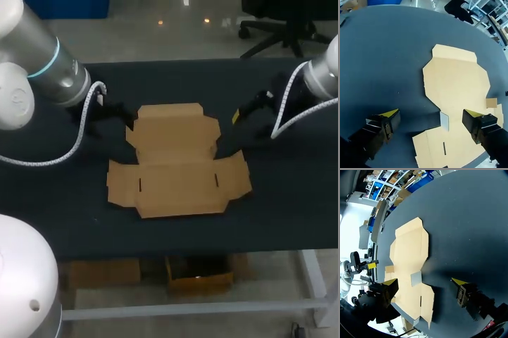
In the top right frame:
The photo places the surface at (470, 66) at a depth of 26.9 centimeters.
The photo places the surface at (456, 45) at a depth of 27.4 centimeters.
The photo places the flat box at (456, 78) at a depth of 23.8 centimeters.
The photo places the surface at (366, 103) at a depth of 15.7 centimeters.
The photo places the surface at (407, 91) at a depth of 19.0 centimeters.
